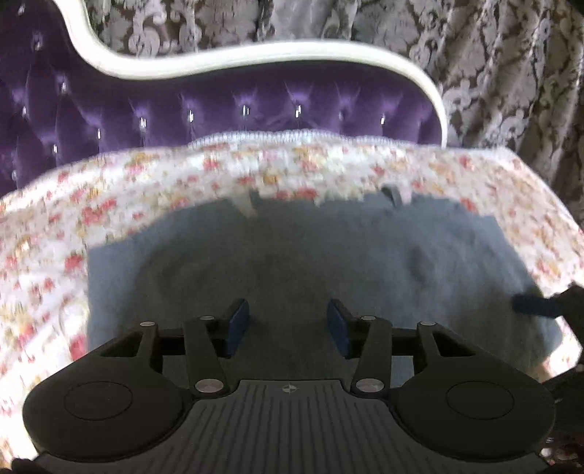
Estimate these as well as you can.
point (x=114, y=149) rearward offset from point (x=383, y=457):
13.7 in.
point (x=484, y=263) rearward offset from point (x=244, y=282):
1.4 in.
the purple tufted headboard at (x=226, y=109) rearward offset from point (x=511, y=256):
7.2 in.
real distance the purple tufted headboard at (x=226, y=109) to point (x=511, y=256):
18.3 in.
